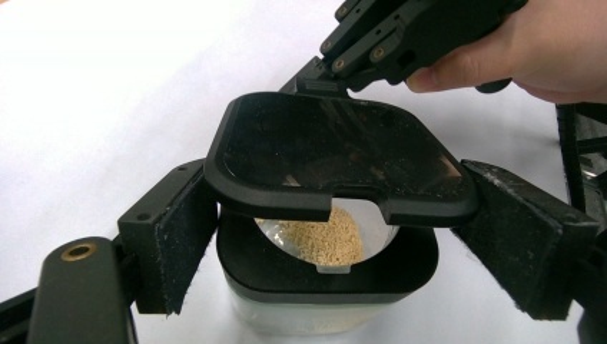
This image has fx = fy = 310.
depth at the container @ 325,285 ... 10 centimetres
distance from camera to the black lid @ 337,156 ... 9 centimetres
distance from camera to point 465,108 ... 28 centimetres
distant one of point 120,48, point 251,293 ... Point 120,48
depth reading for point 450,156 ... 9 centimetres
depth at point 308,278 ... 9 centimetres
